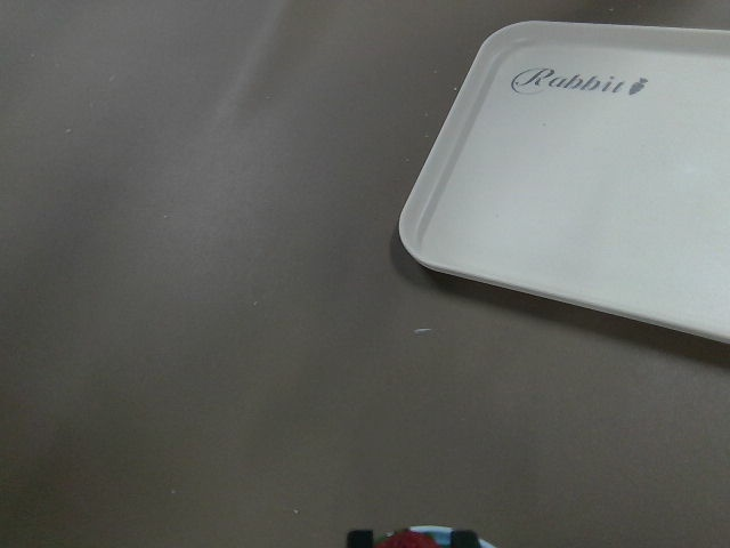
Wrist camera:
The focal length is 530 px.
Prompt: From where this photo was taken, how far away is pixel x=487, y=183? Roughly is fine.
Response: 34 cm

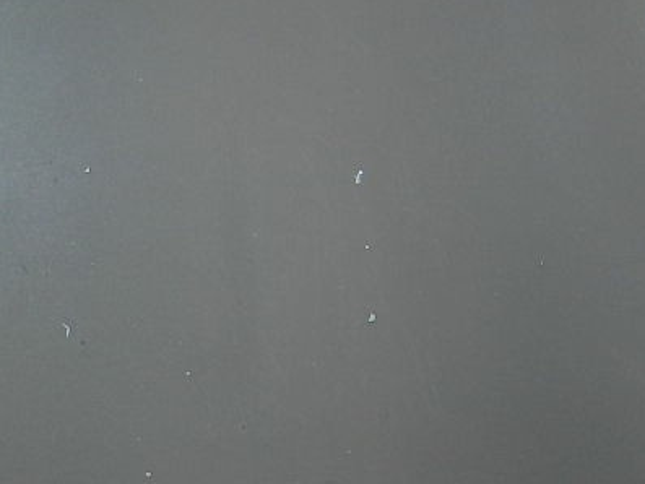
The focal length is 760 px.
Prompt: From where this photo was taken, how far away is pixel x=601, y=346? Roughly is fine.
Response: 33 cm

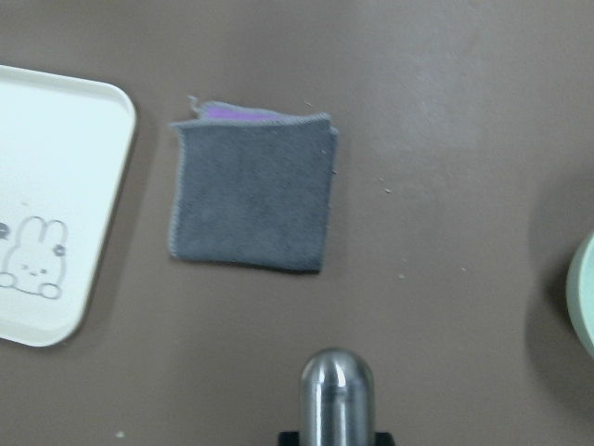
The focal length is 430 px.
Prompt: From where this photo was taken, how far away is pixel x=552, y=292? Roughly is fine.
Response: 32 cm

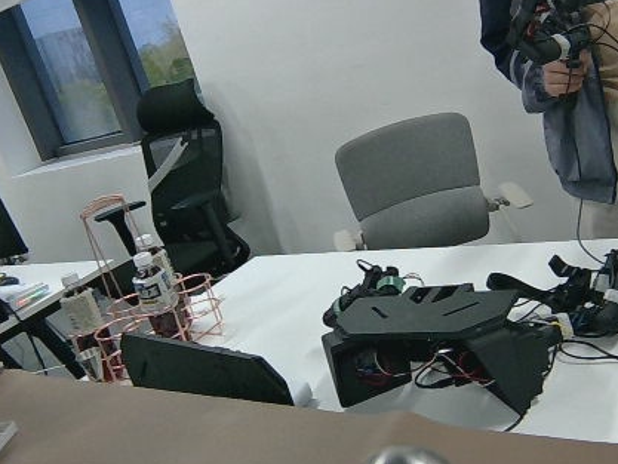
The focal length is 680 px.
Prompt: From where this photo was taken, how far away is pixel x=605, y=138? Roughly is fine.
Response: 143 cm

